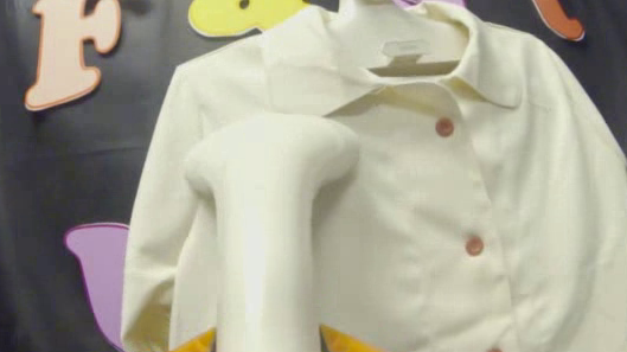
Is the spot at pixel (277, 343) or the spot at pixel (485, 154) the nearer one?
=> The spot at pixel (277, 343)
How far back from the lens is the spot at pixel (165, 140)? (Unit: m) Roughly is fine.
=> ~0.26 m
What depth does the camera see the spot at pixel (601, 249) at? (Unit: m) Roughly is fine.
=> ~0.26 m
